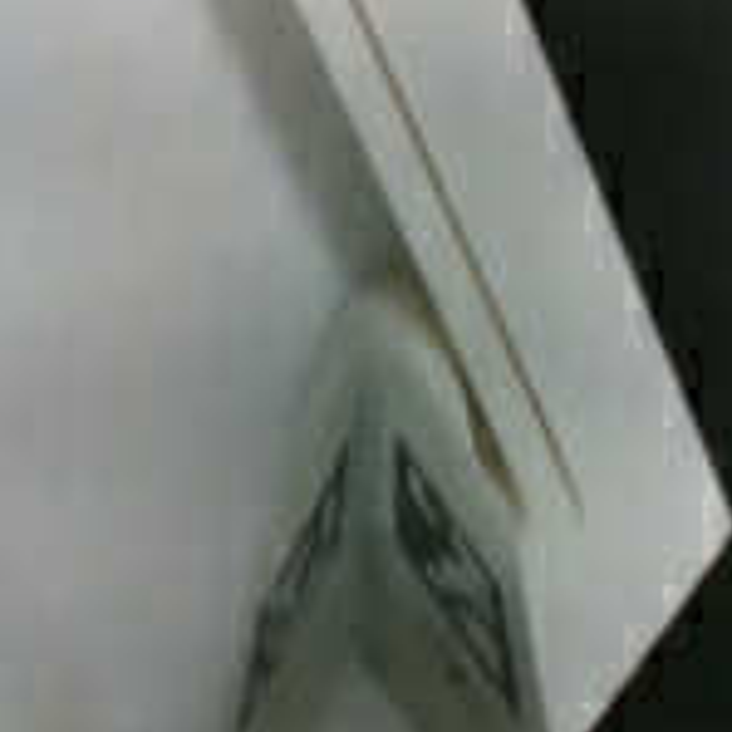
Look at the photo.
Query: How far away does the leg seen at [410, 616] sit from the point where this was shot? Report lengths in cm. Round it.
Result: ~8 centimeters
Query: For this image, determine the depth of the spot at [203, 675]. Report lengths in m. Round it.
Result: ~0.17 meters
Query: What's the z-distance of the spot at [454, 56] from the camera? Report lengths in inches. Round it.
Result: ~5 inches
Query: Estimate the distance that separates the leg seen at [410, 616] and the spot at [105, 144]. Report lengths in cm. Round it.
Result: ~11 centimeters
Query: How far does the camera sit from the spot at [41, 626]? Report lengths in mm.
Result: ~173 millimeters
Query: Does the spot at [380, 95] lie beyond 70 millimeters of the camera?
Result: Yes
